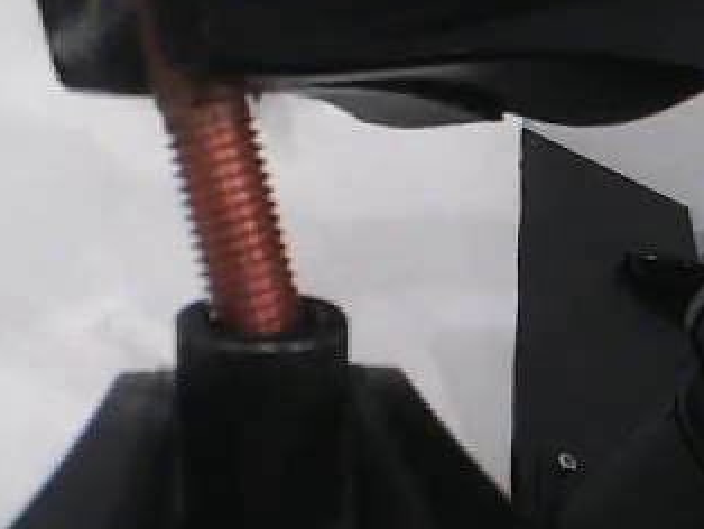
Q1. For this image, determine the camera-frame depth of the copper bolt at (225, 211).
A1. 10.6 cm

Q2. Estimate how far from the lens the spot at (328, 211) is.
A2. 54.6 cm

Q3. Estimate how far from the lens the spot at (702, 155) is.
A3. 69.0 cm

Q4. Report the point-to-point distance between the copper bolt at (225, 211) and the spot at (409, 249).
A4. 44.9 cm

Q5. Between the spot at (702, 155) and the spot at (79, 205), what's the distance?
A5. 39.5 cm

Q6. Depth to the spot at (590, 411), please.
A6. 53.0 cm

